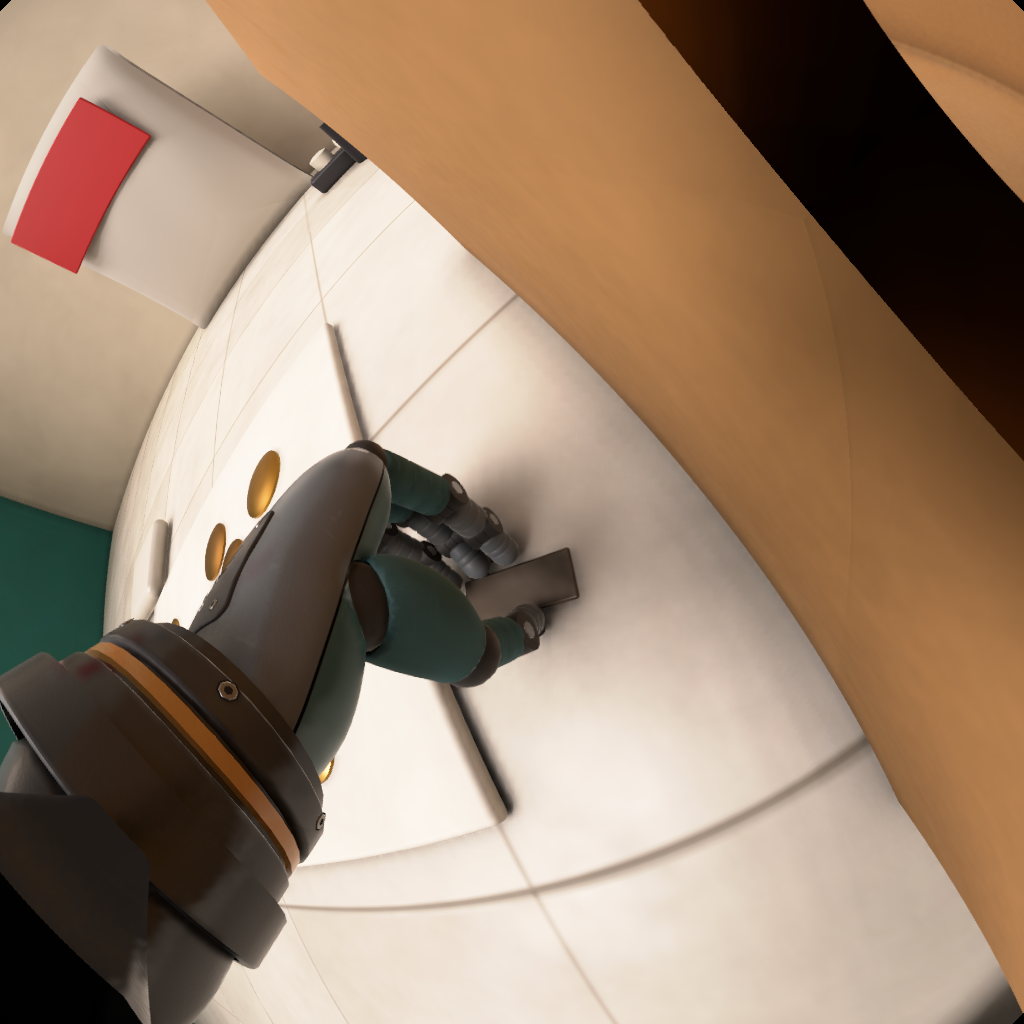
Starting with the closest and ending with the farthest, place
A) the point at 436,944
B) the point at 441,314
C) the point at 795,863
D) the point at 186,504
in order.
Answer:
1. the point at 795,863
2. the point at 436,944
3. the point at 441,314
4. the point at 186,504

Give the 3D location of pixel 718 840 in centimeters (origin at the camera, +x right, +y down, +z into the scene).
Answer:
(8.1, 12.8, 12.0)

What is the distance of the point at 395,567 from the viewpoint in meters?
0.10

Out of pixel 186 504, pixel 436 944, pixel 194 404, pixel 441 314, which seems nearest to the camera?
pixel 436 944

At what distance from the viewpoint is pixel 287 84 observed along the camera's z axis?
0.10m

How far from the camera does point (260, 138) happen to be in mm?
878

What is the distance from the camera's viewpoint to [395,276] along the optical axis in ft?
1.19

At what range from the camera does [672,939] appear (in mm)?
111

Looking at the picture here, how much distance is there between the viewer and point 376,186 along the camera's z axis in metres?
0.52

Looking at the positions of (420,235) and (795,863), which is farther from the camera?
(420,235)

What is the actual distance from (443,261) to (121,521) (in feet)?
6.83

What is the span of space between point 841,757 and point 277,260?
1.10 meters

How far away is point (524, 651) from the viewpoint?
0.16 m

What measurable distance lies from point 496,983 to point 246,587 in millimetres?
260

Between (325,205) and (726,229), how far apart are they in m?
0.99

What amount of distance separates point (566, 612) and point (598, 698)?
0.04 metres

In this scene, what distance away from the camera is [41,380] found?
38.06 inches

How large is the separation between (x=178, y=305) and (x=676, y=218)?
1.54 metres

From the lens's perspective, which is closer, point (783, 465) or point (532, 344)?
point (783, 465)

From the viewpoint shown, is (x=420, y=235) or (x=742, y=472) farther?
(x=420, y=235)

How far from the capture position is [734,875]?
11.1cm

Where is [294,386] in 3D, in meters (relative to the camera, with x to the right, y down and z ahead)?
(-0.221, -0.127, 0.387)

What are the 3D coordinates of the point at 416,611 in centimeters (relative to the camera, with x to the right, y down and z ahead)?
(-2.2, 2.3, 9.8)
